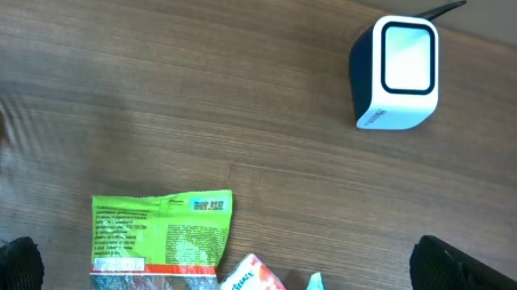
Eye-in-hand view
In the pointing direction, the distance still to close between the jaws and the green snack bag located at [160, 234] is 20.9 centimeters.
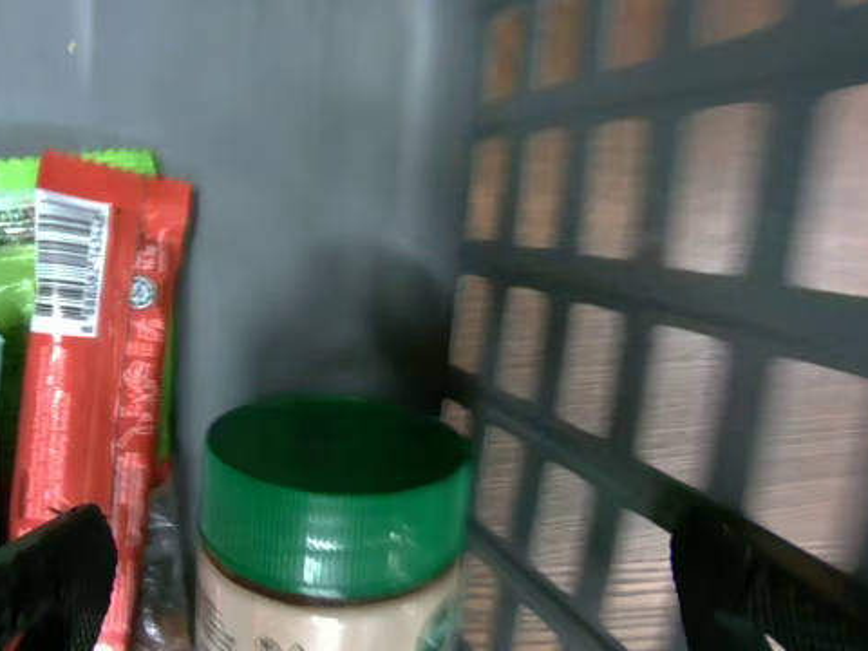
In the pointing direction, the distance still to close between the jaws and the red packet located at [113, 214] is 6.2 centimeters.
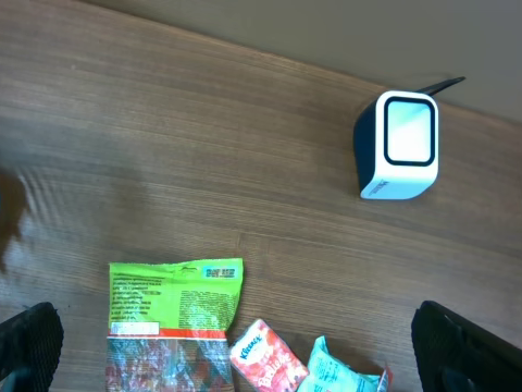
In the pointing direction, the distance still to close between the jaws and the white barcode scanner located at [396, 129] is 35.2 centimeters.
